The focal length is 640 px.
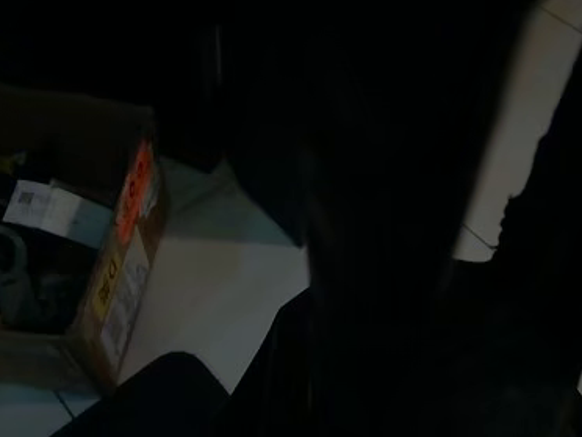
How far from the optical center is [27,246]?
2.386 feet

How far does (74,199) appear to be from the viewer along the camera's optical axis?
0.725m

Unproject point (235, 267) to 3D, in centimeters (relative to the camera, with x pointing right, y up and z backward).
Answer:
(-7.1, -6.2, -82.8)

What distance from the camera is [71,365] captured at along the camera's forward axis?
0.636 m

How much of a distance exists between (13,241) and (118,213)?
0.429ft

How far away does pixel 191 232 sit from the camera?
858 mm

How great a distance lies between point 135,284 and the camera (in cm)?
74.6

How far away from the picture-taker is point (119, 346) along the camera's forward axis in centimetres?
71.2

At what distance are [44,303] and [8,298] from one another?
4.9cm

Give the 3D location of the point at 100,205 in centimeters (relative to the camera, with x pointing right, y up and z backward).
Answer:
(-22.0, 1.5, -75.1)

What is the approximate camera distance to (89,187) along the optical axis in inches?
31.69

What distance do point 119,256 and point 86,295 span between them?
8.2 centimetres

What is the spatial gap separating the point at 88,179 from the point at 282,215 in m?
0.256

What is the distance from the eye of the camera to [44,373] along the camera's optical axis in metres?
0.665

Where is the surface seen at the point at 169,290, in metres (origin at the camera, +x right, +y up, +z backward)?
(-0.149, -0.088, -0.798)

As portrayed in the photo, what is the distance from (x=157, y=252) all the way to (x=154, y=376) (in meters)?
0.171

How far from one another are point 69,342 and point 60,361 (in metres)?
0.043

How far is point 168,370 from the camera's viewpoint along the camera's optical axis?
2.384 feet
